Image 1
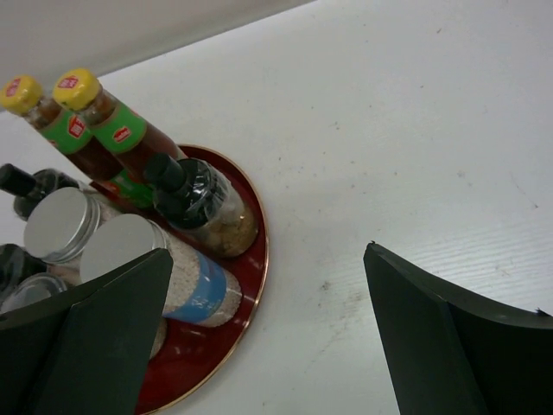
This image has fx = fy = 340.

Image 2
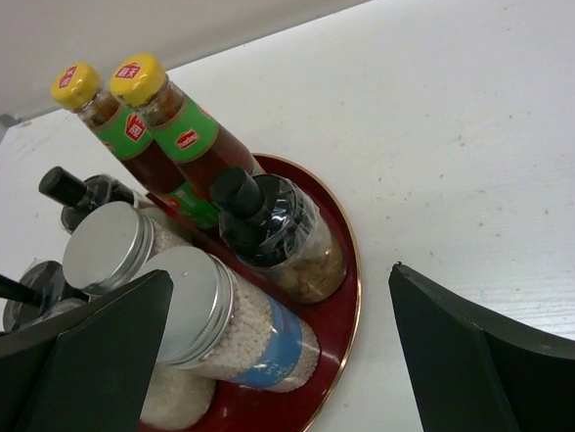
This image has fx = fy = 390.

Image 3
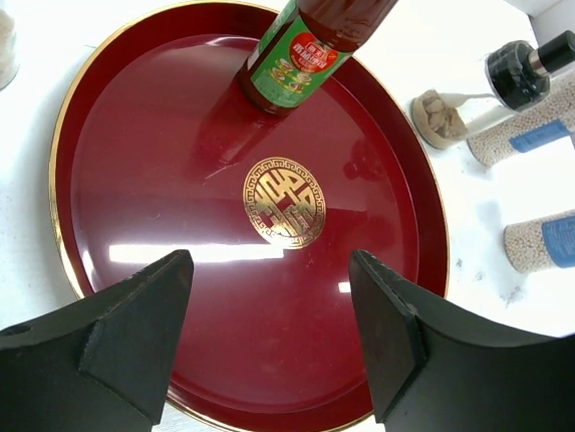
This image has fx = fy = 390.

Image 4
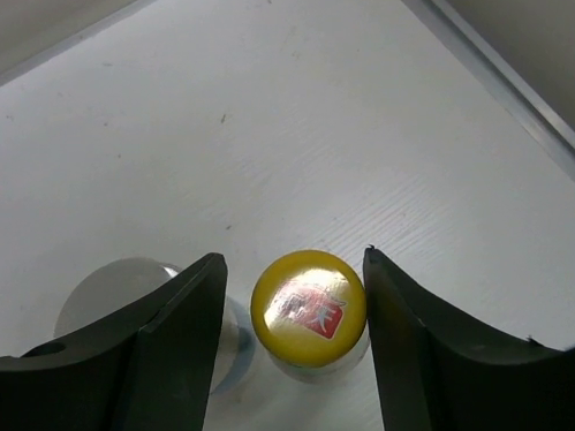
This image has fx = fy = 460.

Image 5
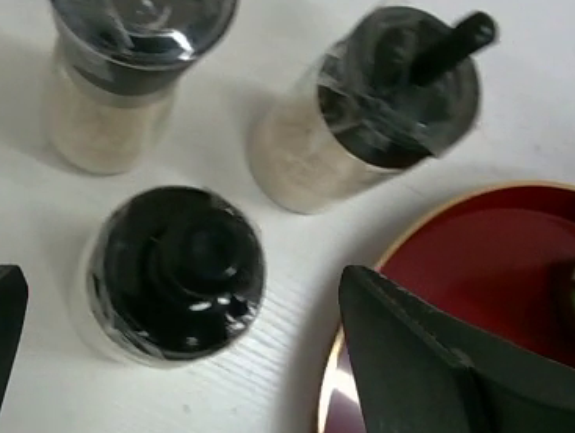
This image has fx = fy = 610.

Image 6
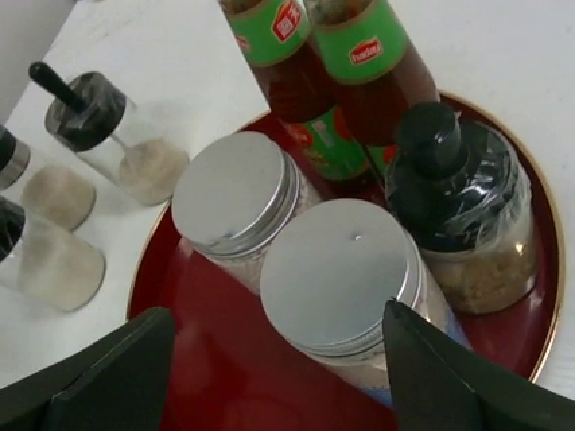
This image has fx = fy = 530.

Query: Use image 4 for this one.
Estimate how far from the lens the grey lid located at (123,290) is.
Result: approx. 6.8 inches
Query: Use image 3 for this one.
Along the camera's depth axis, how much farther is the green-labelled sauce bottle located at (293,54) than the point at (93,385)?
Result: approx. 6.7 inches
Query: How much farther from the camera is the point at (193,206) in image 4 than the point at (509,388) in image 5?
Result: 10.4 inches
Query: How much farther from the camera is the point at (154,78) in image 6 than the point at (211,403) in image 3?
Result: 14.7 inches
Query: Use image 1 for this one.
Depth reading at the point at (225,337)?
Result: approx. 12.8 inches
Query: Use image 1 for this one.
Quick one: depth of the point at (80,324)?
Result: approx. 3.2 inches
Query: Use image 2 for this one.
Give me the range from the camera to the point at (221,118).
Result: approx. 19.1 inches
